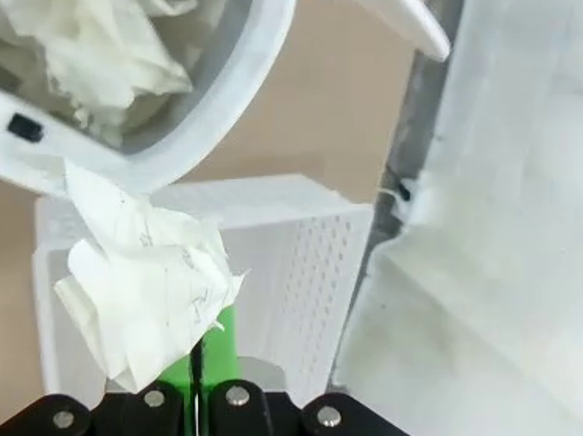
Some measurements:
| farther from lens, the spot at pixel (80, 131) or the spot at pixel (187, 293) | the spot at pixel (80, 131) |
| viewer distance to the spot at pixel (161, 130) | 21.4 cm |
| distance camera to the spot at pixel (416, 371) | 177.9 cm |
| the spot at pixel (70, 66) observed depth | 18.8 cm |
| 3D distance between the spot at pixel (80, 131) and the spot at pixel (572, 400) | 147.0 cm |
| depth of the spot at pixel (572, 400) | 130.4 cm |
